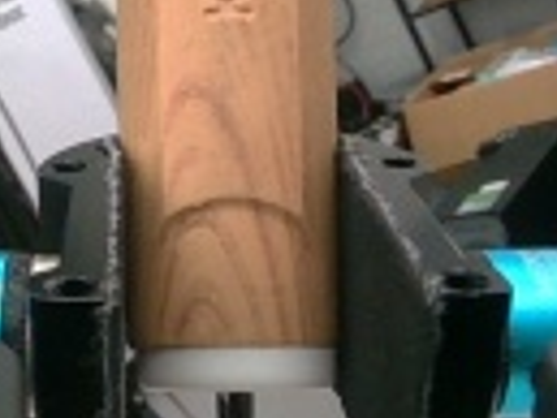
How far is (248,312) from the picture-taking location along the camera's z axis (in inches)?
3.99

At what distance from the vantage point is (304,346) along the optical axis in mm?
102

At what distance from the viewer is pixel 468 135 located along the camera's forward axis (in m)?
2.607

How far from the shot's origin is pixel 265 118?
10.5cm

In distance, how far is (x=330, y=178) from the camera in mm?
108

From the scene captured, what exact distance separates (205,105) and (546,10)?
331.4 cm

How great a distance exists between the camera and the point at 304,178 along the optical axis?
0.106 meters

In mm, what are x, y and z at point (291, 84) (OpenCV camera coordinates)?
(1, -14, 107)

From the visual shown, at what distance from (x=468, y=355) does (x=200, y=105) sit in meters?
0.041

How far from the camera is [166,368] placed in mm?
101

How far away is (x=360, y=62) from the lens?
3612 millimetres

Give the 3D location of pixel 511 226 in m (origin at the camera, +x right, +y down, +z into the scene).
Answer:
(0.386, 0.028, 1.679)

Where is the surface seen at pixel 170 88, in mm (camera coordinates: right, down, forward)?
(-12, -14, 105)

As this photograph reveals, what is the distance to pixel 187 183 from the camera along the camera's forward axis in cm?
10.3
